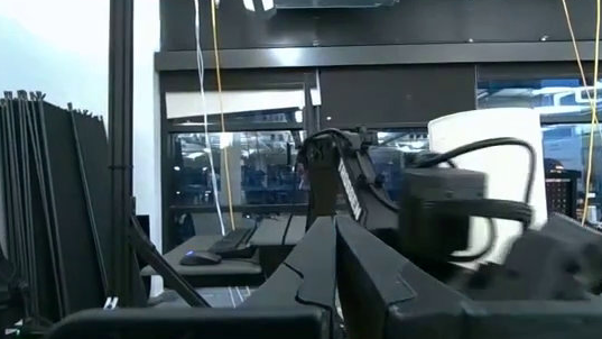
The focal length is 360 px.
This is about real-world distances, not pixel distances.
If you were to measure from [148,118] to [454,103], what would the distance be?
2.97m

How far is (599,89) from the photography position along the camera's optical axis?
3.48m

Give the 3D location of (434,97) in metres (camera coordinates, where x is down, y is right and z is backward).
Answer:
(-0.704, 1.297, -3.508)

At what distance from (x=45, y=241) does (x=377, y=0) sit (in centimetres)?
328.0

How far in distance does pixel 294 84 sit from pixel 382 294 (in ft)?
11.93

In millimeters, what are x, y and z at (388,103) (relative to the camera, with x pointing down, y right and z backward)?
(-641, 854, -3530)

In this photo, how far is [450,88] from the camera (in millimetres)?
3501

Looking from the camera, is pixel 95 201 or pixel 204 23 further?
pixel 204 23

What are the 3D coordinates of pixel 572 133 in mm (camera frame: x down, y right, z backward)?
(-356, 2653, -3495)

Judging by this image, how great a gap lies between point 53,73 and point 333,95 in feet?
7.79

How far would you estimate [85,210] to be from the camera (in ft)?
8.87

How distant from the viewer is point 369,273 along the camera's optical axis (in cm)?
7.0

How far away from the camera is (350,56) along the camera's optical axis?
11.616 ft

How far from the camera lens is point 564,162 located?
348.7cm

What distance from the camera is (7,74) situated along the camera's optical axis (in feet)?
8.03

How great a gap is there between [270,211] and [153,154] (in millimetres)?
1264

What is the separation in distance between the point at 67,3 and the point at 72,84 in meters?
0.68

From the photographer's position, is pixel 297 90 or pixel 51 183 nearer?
pixel 51 183

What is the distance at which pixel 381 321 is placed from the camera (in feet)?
0.21

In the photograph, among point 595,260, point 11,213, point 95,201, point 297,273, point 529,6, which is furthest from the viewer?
point 529,6

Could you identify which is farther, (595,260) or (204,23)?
(204,23)

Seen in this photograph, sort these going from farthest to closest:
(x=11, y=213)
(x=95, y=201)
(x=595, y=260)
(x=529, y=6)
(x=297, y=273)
(x=529, y=6), (x=95, y=201), (x=11, y=213), (x=595, y=260), (x=297, y=273)

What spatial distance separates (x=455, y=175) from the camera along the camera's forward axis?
0.30m
